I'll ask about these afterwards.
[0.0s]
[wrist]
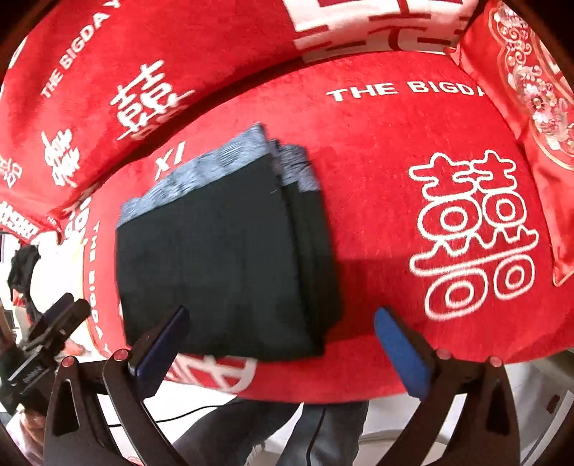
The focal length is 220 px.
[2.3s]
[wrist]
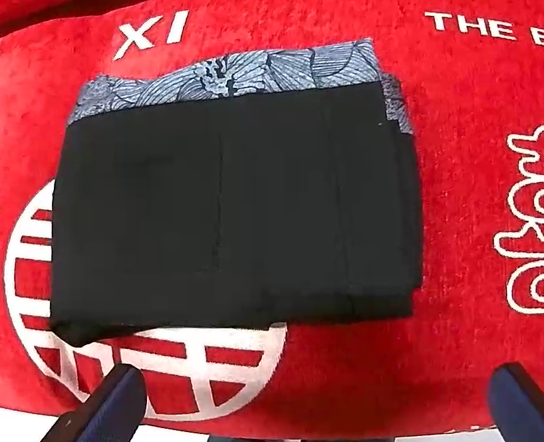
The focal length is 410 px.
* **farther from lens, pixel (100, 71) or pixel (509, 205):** Pixel (100, 71)
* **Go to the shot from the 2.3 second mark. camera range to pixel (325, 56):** 264mm
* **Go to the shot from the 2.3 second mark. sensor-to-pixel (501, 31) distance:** 336mm
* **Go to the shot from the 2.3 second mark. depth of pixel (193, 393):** 331mm
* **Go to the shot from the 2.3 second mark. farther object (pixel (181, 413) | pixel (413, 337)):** Pixel (181, 413)
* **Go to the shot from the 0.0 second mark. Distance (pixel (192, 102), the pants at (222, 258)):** 302mm
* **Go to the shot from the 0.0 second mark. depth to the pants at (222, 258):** 168mm
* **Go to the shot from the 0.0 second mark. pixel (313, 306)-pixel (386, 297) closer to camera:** Pixel (313, 306)
